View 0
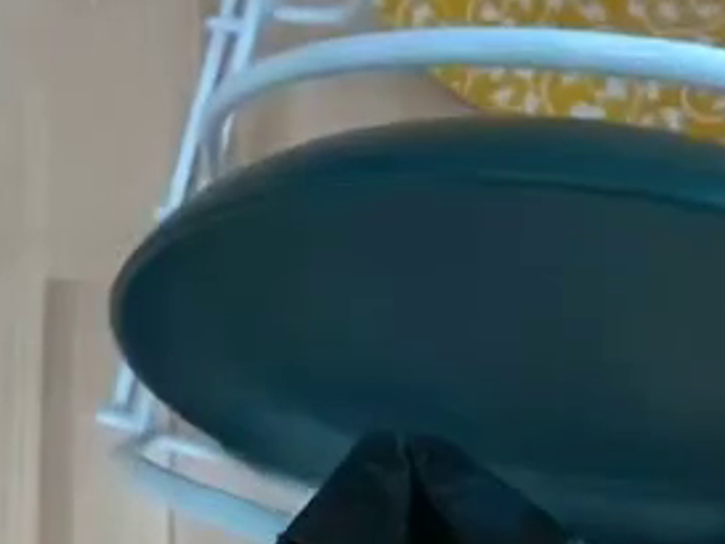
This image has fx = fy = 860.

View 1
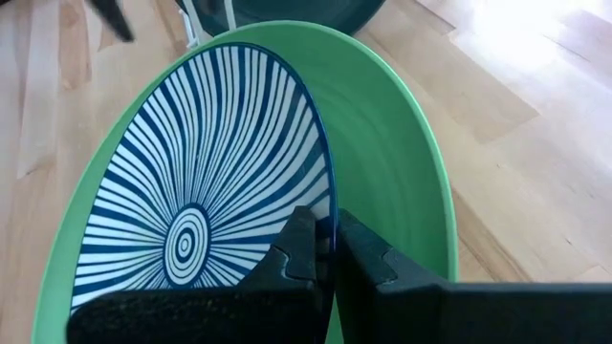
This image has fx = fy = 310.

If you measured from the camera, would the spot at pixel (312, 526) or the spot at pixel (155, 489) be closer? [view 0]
I'd say the spot at pixel (312, 526).

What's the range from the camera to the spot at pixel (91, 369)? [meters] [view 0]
The camera is 0.288m from the spot at pixel (91, 369).

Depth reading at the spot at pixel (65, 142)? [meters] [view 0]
0.303m, roughly.

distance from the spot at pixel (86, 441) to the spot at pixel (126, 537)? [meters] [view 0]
Roughly 0.034m in a straight line.

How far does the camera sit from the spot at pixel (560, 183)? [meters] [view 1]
Approximately 0.168m.

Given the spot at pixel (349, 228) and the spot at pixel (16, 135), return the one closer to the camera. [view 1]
The spot at pixel (349, 228) is closest.

